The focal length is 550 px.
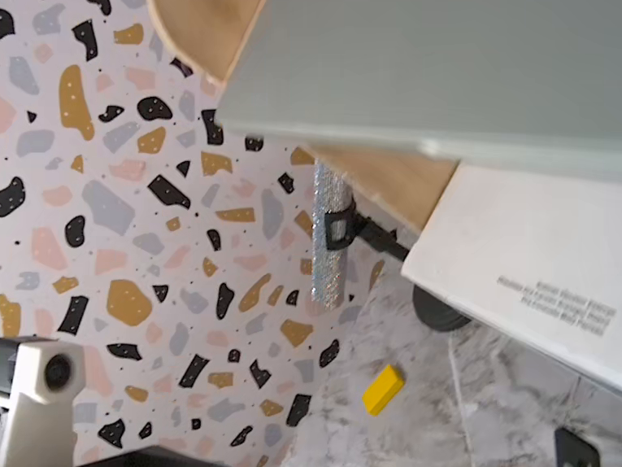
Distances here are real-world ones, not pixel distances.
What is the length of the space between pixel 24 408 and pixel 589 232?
0.297 metres

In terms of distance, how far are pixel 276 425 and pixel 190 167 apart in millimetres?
402

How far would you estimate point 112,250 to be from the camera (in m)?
0.710

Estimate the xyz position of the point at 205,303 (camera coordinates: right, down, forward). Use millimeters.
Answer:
(-154, 97, 775)

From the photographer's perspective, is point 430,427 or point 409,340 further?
point 409,340

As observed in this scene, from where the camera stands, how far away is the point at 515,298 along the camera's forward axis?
10.31 inches

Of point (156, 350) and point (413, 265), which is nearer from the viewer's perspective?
point (413, 265)

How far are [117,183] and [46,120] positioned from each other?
0.102 meters

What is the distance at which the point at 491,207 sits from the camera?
30.3 centimetres

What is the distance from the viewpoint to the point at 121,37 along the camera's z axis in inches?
26.74

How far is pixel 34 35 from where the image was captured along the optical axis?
64.0 cm

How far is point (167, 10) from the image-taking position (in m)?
0.262

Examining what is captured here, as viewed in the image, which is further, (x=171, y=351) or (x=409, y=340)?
(x=171, y=351)

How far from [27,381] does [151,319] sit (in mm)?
469

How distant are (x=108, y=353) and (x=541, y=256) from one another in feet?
2.040

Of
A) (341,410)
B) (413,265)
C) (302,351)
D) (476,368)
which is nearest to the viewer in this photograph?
(413,265)

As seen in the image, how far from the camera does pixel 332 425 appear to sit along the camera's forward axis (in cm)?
75.1

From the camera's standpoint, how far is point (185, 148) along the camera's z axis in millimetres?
731

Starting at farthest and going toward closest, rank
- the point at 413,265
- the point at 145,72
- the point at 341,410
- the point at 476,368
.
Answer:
the point at 341,410
the point at 145,72
the point at 476,368
the point at 413,265

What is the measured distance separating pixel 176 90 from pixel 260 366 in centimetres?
38.4

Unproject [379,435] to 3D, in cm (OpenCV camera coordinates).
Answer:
(8.7, 24.3, 67.5)

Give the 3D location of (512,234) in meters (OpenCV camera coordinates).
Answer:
(0.100, 0.003, 0.282)

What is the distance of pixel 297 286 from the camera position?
83.3cm
